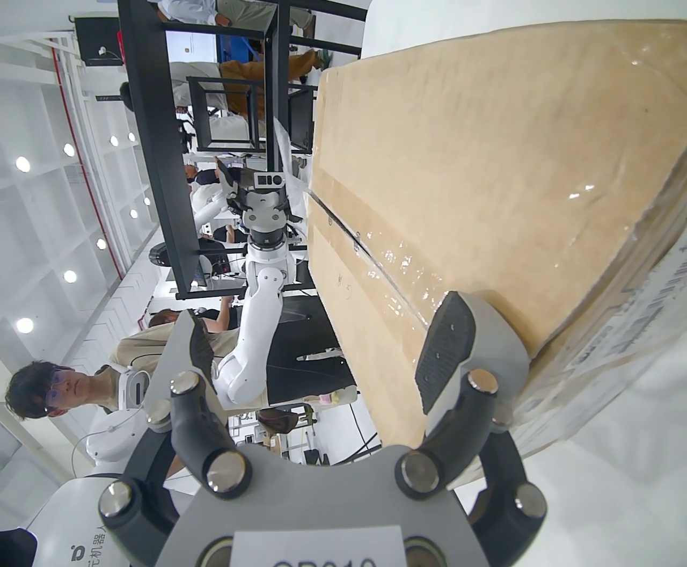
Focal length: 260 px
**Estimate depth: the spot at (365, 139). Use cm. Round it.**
Approximately 18 cm.

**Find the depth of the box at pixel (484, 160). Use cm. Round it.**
Close to 9 cm.

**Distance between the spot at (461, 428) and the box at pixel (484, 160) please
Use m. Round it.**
About 0.09 m.

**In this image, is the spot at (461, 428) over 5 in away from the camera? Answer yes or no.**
No.

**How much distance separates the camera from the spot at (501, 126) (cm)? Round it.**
9 cm from the camera.

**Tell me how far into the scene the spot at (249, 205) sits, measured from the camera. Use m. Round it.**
The camera is 0.44 m from the spot at (249, 205).

